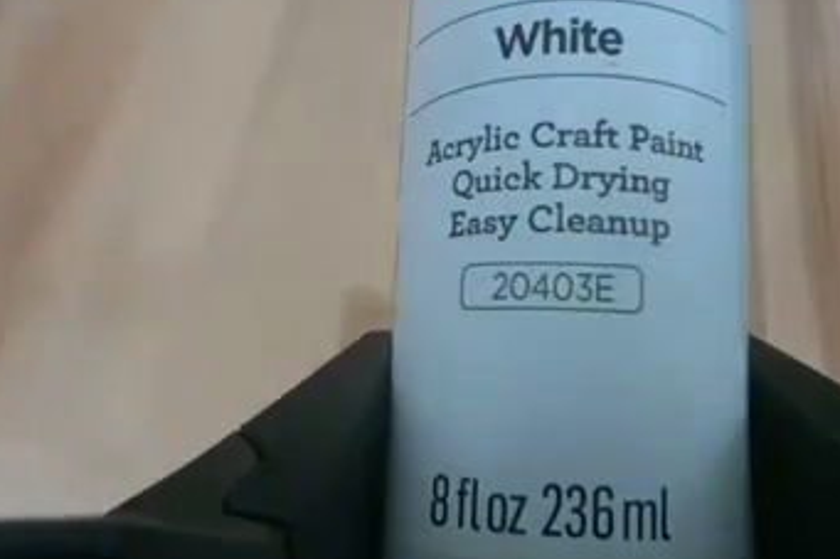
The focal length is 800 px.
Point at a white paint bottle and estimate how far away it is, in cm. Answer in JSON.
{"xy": [572, 333], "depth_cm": 8.1}
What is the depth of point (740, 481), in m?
0.08
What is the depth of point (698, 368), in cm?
8.3
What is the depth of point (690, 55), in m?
0.09
